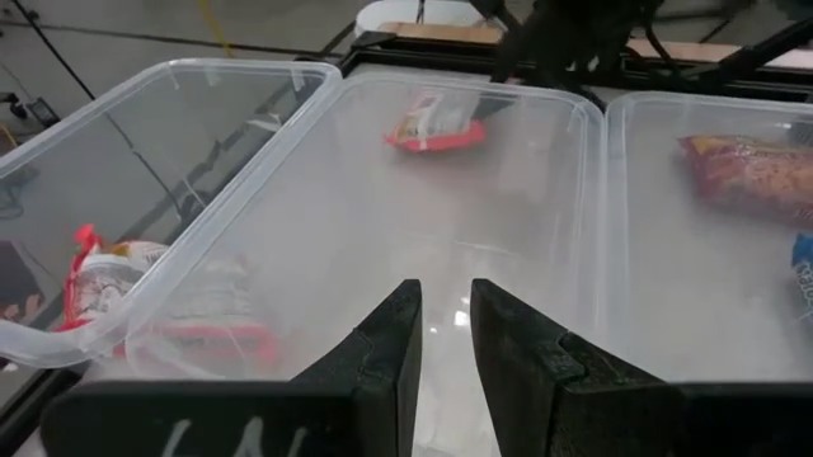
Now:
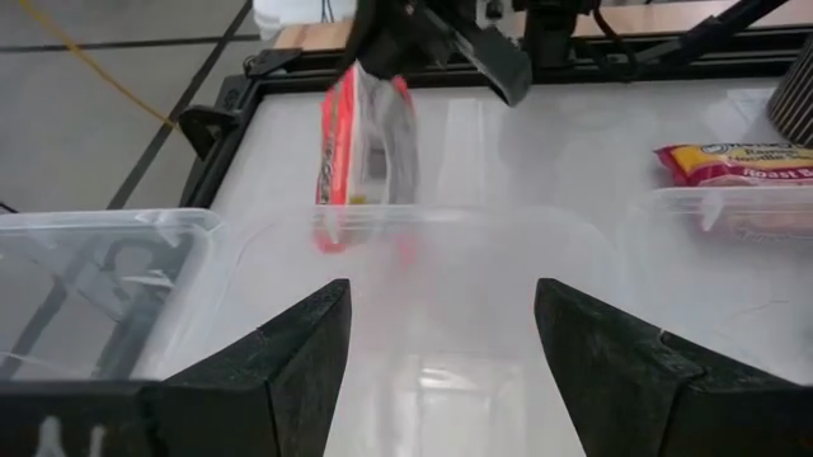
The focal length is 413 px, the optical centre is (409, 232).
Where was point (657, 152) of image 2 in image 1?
[679, 140]
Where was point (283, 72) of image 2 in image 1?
[378, 48]
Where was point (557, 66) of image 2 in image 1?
[607, 71]
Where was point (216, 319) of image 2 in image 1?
[323, 116]
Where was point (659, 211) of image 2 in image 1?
[644, 104]
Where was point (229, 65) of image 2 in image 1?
hidden
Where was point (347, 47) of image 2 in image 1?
moved
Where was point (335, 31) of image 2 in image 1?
[424, 29]
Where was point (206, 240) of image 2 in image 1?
[324, 77]
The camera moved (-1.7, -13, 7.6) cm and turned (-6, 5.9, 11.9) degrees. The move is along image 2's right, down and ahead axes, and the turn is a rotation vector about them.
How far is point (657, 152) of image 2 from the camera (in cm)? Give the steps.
Match in image 1: (679, 140)
Lens distortion: small
With the camera's turn undone = (679, 140) rotated by (6, -5.9, -11.9) degrees = (602, 51)
Disparity in y = 51 - 152 = -101 px
Pixels from centre = 51 - 232 = -181 px
Depth = (focal length * move down - pixels from centre * move ahead) / disparity = (413 * (-13) - (-181) * 7.6) / (-101) = (-5369 - (-1375.6)) / (-101) = -3993.4 / (-101) = 39.5 cm
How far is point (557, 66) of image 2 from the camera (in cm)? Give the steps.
Match in image 1: (607, 71)
Lens distortion: small
With the camera's turn undone = (607, 71) rotated by (6, -5.9, -11.9) degrees = (524, -8)
Disparity in y = -8 - 66 = -74 px
Pixels from centre = -8 - 232 = -240 px
Depth = (focal length * move down - pixels from centre * move ahead) / disparity = (413 * (-13) - (-240) * 7.6) / (-74) = (-5369 - (-1824)) / (-74) = -3545 / (-74) = 47.9 cm
